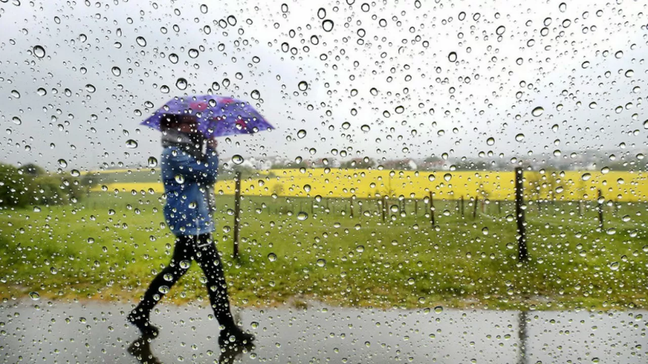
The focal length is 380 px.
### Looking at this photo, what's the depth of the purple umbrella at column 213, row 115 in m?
2.72 m

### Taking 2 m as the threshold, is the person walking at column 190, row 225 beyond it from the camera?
yes

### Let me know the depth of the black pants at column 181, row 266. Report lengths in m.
2.88 m

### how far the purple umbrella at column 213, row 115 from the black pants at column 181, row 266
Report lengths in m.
1.15 m

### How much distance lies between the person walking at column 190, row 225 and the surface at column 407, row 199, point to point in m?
1.63 m

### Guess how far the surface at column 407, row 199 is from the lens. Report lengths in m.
2.84 m

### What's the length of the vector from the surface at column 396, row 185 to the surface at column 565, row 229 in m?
1.30 m

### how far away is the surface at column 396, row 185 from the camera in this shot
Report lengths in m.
2.81 m

